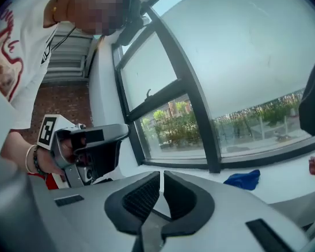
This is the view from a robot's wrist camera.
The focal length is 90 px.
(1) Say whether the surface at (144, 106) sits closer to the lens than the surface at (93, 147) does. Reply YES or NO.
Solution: NO
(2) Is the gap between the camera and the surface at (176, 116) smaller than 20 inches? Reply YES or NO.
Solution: NO
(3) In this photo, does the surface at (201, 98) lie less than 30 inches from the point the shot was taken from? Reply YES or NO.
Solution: YES
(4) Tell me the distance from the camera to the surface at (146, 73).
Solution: 32.8 inches
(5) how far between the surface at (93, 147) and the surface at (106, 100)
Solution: 44.3 inches
